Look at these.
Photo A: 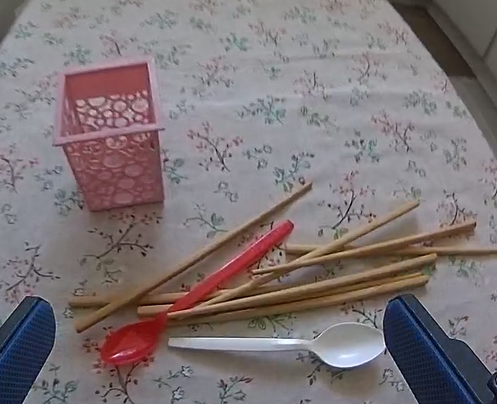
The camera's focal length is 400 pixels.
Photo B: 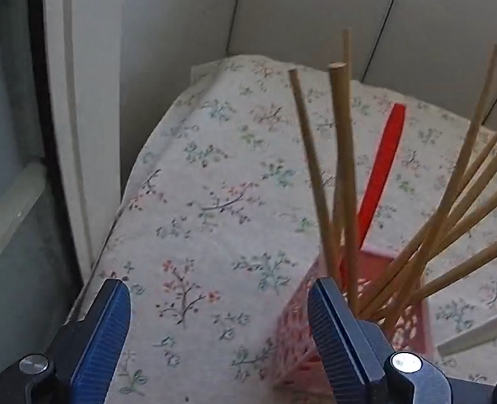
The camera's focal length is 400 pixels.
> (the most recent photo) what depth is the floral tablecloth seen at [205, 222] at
Roughly 367 mm
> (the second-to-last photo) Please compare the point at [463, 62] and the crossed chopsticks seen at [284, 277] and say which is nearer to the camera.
The crossed chopsticks seen at [284, 277]
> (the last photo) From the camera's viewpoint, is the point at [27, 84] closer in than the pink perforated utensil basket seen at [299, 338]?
Yes
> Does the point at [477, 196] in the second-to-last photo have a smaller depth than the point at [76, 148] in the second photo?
No
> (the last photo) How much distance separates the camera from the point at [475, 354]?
Roughly 326 mm
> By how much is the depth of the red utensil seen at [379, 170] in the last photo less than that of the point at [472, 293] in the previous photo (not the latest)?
87 mm
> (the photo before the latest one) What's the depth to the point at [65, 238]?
Roughly 313 mm
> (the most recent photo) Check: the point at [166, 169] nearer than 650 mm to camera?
Yes
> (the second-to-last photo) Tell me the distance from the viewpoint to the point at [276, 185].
Roughly 368 mm
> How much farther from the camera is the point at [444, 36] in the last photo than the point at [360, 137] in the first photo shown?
499 mm
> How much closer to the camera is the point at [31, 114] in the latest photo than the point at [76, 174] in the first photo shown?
106 mm
